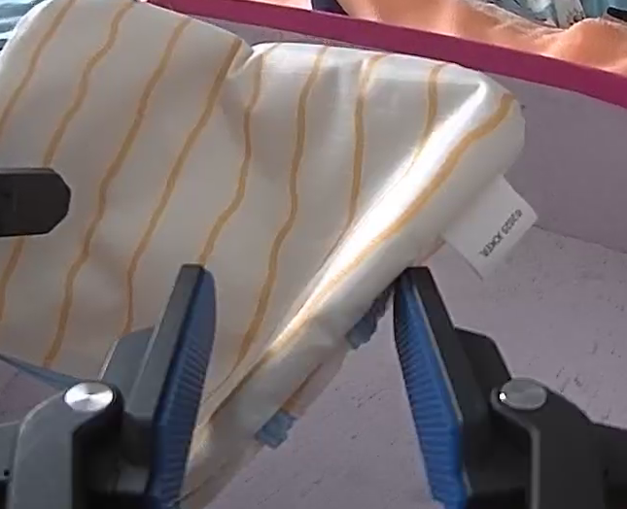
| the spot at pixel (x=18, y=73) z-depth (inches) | 6.7 |
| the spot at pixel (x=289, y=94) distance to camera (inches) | 6.3 |
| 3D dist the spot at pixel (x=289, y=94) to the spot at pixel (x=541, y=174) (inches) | 6.0 |
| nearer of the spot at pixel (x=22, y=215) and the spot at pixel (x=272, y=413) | spot at pixel (x=272, y=413) |
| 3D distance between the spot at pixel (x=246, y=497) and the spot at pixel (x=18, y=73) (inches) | 7.3 |
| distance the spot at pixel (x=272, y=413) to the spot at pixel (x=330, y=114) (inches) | 3.1 |
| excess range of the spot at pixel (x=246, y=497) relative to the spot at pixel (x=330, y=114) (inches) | 3.3 |
